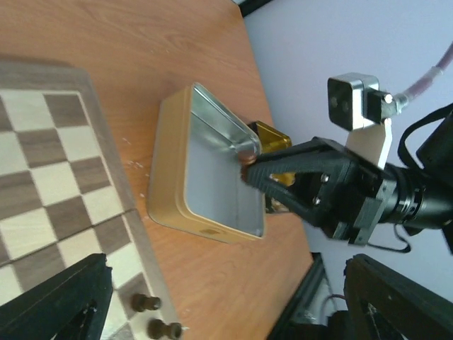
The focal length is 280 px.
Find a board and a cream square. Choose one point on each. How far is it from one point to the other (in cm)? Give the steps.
Board: pixel (68, 207), depth: about 22.1 cm
Cream square: pixel (54, 180), depth: about 21.7 cm
Gap in the image plane: about 2.4 cm
Depth gap = 22.1 - 21.7 = 0.4 cm
Straight-line distance = sqrt(gap in the image plane^2 + depth gap^2) = sqrt(2.4^2 + 0.4^2) = 2.4 cm
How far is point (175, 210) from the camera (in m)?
0.297
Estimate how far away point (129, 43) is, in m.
0.360
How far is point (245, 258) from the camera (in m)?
0.464
